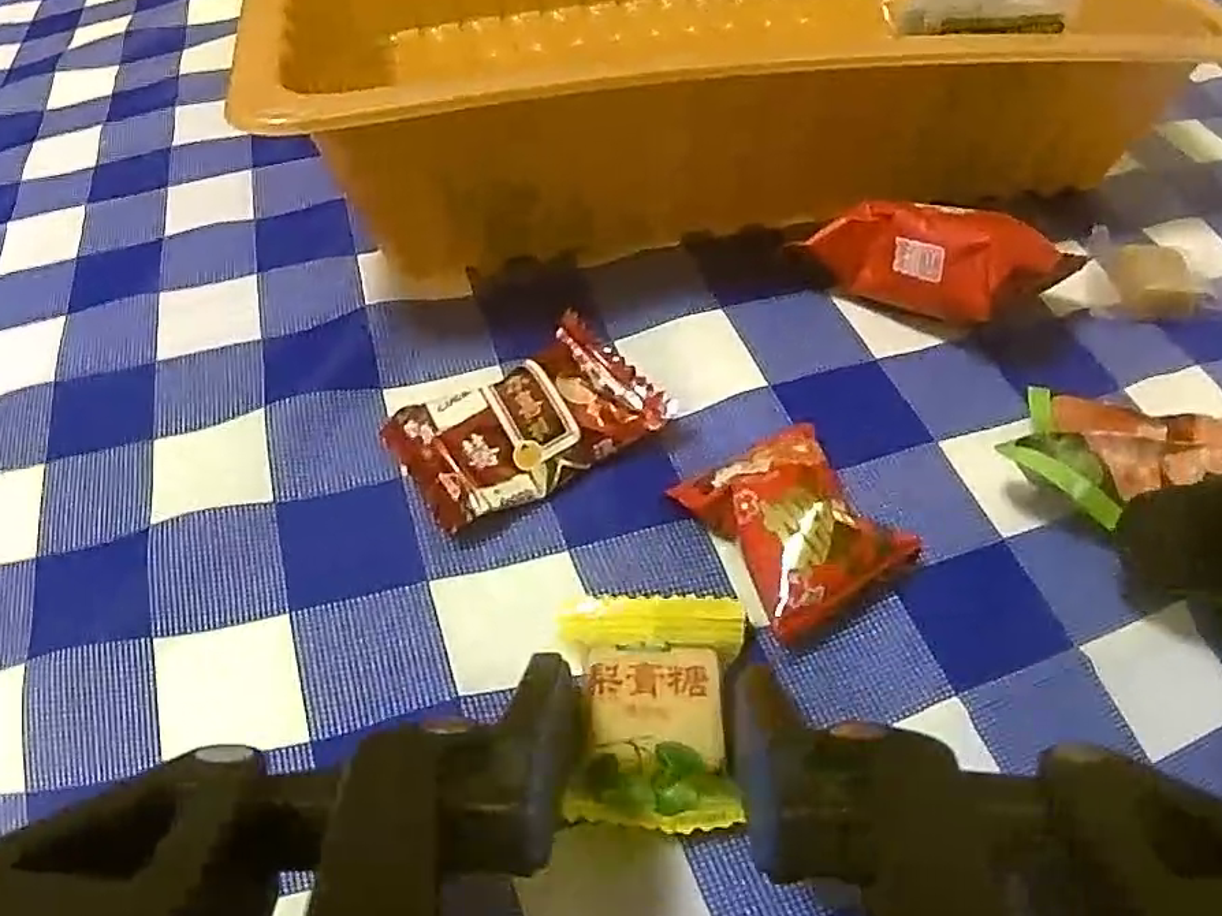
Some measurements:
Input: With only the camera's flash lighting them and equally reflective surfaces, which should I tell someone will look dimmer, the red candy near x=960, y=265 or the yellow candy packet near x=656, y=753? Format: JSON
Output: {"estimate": "the red candy"}
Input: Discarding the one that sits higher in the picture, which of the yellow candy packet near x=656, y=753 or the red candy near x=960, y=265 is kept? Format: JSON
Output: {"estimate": "the yellow candy packet"}
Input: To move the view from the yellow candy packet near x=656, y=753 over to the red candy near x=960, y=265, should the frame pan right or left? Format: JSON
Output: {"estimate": "right"}
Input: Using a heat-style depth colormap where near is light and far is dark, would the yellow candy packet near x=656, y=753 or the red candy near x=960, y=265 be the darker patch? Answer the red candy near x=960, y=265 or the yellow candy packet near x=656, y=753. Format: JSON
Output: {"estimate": "the red candy"}
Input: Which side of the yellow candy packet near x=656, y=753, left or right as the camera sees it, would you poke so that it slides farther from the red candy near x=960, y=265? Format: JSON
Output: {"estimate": "right"}
